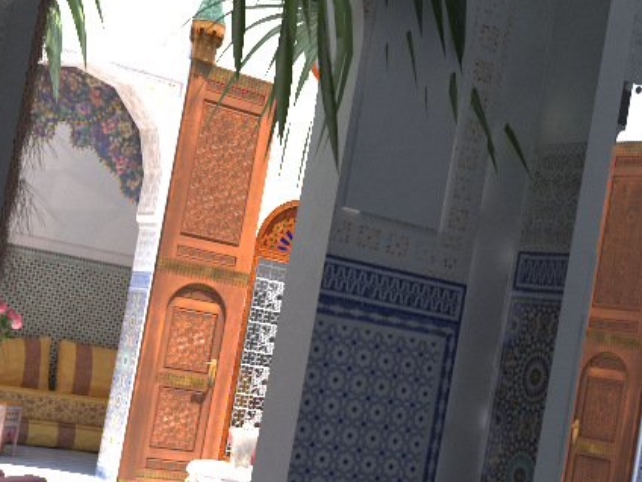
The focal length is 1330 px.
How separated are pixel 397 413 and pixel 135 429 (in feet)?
15.7

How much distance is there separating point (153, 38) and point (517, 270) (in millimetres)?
4887

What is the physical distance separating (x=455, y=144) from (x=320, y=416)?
0.69m

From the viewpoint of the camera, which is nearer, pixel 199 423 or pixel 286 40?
pixel 286 40

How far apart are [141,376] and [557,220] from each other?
15.9 feet

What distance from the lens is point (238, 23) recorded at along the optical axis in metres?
2.10

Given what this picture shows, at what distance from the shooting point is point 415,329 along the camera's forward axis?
2.99 m

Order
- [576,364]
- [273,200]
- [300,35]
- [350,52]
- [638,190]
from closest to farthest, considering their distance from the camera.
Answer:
[350,52] → [576,364] → [300,35] → [638,190] → [273,200]

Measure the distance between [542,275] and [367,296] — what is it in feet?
1.41

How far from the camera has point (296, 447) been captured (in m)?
2.84

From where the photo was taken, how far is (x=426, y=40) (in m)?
2.99

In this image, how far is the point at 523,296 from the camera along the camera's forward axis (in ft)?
10.1

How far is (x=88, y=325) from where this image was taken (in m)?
9.92

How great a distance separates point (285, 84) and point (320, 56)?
0.12 m

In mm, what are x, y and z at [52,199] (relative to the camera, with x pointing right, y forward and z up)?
(-1890, 9784, 285)

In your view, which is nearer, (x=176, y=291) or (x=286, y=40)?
(x=286, y=40)

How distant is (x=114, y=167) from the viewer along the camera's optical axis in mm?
7852

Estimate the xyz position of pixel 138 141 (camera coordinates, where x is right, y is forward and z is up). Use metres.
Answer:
(-1.04, 7.94, 0.57)

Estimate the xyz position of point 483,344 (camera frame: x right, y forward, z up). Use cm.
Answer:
(38, 311, -25)

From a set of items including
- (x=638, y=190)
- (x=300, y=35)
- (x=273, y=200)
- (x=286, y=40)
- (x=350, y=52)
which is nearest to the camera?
(x=286, y=40)

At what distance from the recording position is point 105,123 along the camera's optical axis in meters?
7.83

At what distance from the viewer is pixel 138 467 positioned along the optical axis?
7.58 meters

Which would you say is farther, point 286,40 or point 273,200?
point 273,200
